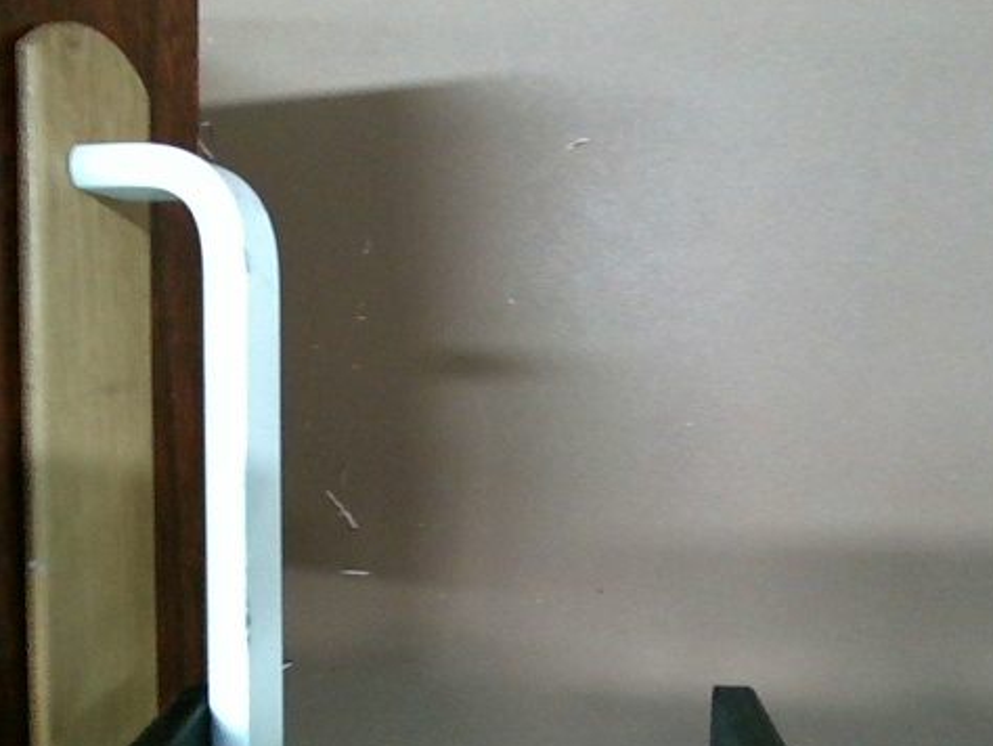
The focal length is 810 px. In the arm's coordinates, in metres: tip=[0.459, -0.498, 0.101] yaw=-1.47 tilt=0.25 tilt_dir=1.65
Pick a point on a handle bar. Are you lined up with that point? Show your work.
Handle bar: pixel (241, 516)
Where the gripper would land: (577, 558)
Gap right in the picture ≈ -0.024 m
Gap up in the picture ≈ 0.048 m
Picture right, in the arm's axes = (cos(yaw), sin(yaw)) = (cos(-1.47), sin(-1.47)) = (0.101, -0.995)
Picture up, in the arm's axes = (-sin(yaw), cos(yaw)) = (0.995, 0.101)
Move = gap right × picture right + gap up × picture up = -0.024 × (0.101, -0.995) + 0.048 × (0.995, 0.101) = (0.045, 0.029) m
Target = tip + move = (0.459, -0.498) + (0.045, 0.029) = (0.504, -0.469) m
Length of the move = √(0.045² + 0.029²) = 0.054 m
Lined up (within 0.02 m)? 0.054 ≥ 0.02, so no
